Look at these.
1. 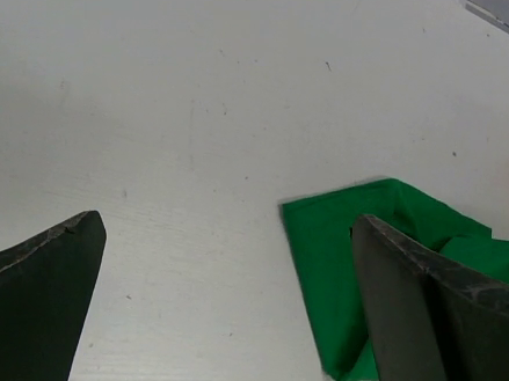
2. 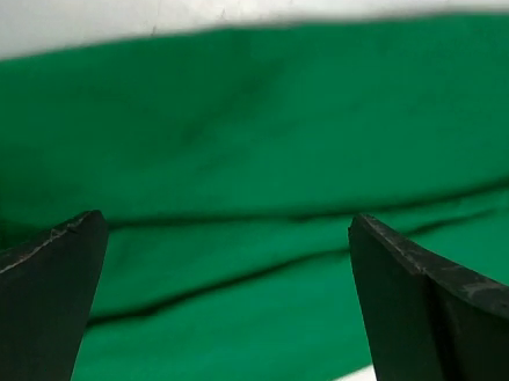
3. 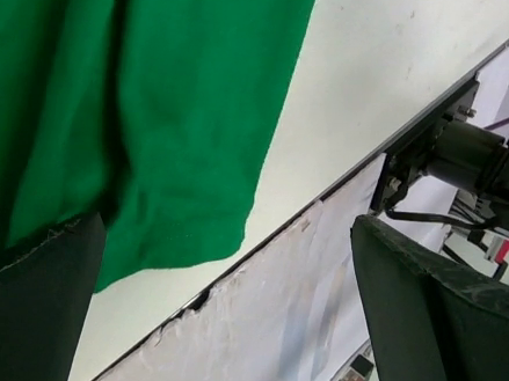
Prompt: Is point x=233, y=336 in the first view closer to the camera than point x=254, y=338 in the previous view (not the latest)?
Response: no

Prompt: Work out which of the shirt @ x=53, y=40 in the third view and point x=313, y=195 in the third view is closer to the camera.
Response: the shirt @ x=53, y=40 in the third view

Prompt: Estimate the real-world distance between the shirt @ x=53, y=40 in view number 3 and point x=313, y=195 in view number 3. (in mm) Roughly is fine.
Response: 223 mm

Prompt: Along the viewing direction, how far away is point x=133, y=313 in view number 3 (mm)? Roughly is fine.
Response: 220 mm

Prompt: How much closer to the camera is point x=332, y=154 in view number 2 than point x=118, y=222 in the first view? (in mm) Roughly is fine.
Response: 145 mm

